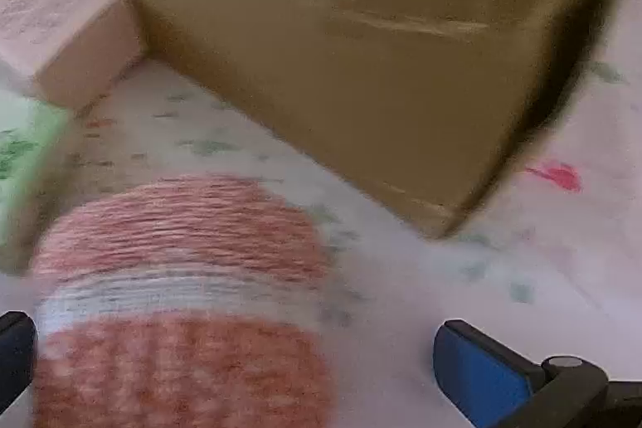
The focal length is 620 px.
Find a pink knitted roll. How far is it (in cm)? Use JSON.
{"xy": [182, 368], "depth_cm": 10.8}
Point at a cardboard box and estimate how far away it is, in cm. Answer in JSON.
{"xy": [372, 1], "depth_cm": 11.3}
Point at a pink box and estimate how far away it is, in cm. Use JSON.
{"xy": [58, 23], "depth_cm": 17.0}
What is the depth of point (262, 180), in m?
0.18
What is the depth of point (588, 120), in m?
0.19
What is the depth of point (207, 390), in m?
0.11
